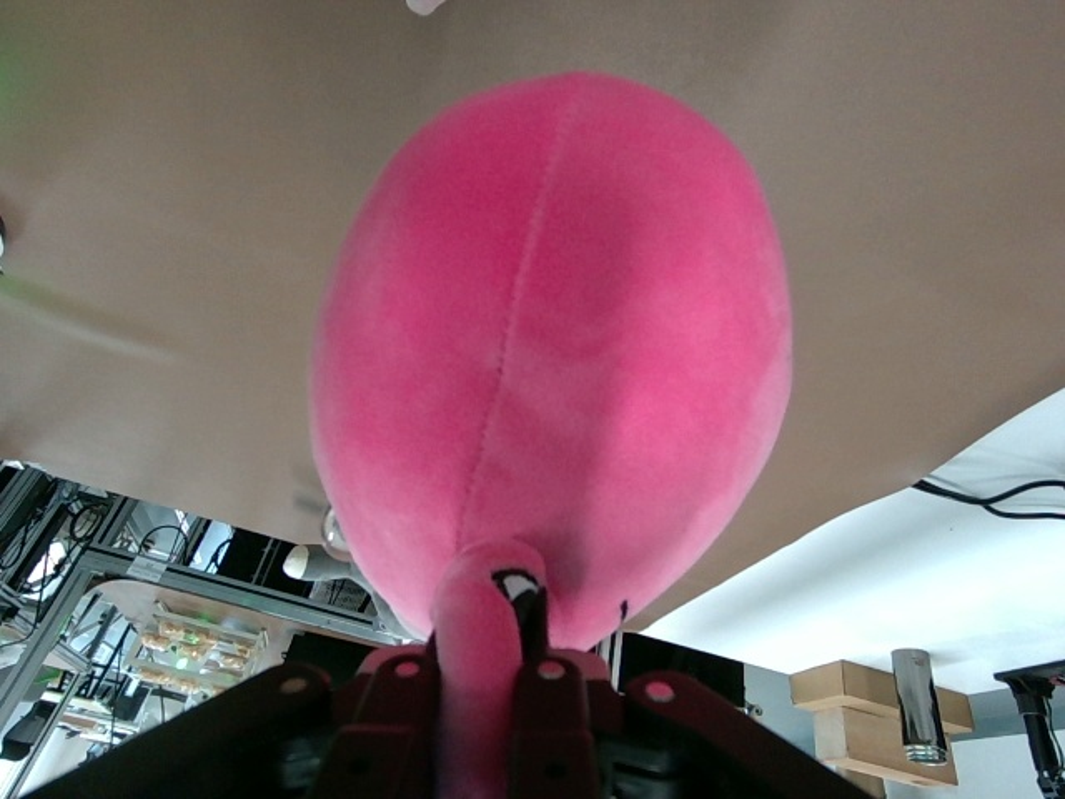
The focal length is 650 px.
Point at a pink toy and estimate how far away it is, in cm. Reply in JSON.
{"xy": [553, 353], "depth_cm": 14.7}
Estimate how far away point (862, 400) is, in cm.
59.9
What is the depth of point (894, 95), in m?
0.372
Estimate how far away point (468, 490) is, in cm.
14.0
